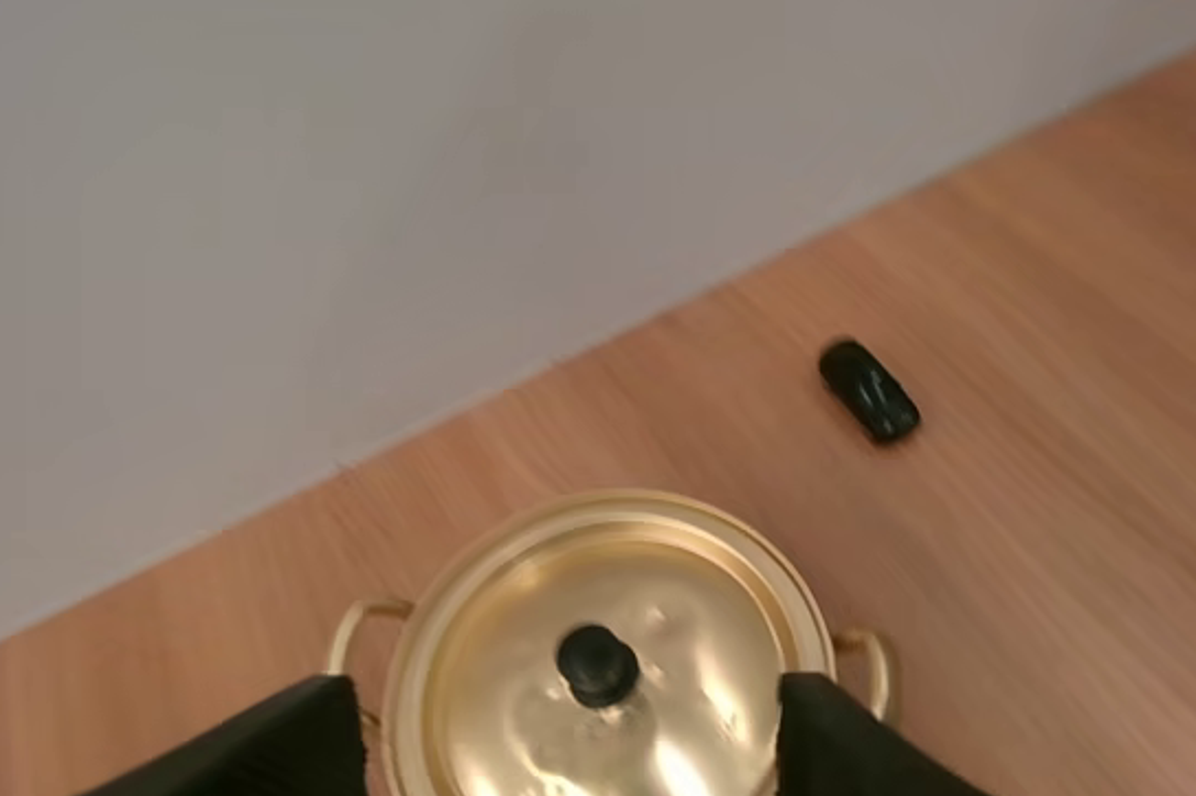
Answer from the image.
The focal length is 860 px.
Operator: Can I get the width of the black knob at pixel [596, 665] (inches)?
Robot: About 1.2 inches.
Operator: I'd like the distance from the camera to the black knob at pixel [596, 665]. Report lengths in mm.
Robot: It's roughly 296 millimetres from the lens.
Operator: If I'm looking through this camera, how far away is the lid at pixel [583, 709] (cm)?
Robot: 31.5 centimetres, roughly.
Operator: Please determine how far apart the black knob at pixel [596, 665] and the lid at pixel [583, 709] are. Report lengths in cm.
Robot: Around 2.8 centimetres, point to point.
